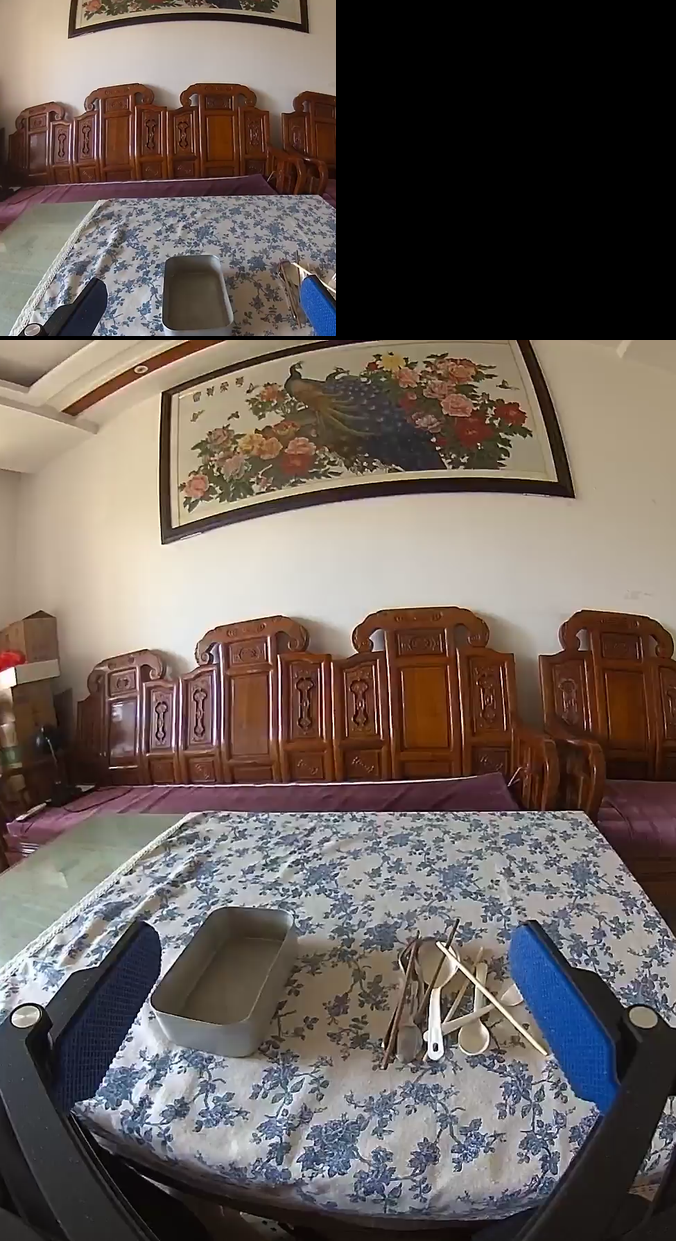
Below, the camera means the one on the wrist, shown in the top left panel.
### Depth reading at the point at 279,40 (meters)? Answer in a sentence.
In this image, the depth of the point at 279,40 is roughly 1.44m.

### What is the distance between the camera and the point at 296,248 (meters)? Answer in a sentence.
The camera is separated from the point at 296,248 by 0.57m.

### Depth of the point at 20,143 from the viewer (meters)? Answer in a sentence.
The distance from the camera to the point at 20,143 is 1.76m.

